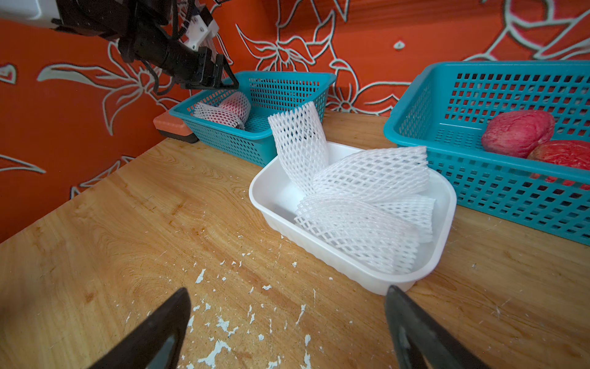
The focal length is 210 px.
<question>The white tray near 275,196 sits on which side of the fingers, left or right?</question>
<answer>left</answer>
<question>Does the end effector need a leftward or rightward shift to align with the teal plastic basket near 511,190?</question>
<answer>right</answer>
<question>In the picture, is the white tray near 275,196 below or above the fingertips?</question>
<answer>above</answer>
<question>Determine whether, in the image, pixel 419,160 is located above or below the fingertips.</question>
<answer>above</answer>
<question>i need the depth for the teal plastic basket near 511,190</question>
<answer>229mm</answer>
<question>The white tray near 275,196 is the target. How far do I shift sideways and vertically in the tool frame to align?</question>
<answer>left by 25mm; down by 96mm</answer>
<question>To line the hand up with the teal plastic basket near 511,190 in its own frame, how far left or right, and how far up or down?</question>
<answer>right by 245mm; down by 24mm</answer>
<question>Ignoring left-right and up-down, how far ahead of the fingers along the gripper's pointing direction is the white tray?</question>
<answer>246mm</answer>
